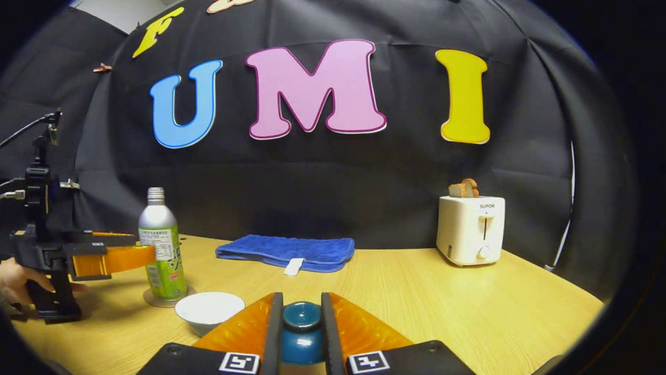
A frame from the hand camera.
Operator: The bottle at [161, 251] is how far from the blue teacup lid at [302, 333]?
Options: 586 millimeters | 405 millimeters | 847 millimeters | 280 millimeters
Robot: 280 millimeters
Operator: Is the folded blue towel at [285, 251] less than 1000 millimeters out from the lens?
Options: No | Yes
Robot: Yes
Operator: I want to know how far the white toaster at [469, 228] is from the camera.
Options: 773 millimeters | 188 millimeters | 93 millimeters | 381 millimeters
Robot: 381 millimeters
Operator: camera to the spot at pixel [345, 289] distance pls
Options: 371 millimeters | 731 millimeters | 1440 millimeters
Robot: 371 millimeters
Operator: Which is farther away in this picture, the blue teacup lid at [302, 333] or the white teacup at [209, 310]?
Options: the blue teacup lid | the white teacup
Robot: the white teacup
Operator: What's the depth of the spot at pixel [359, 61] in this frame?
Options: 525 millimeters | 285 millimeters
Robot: 525 millimeters
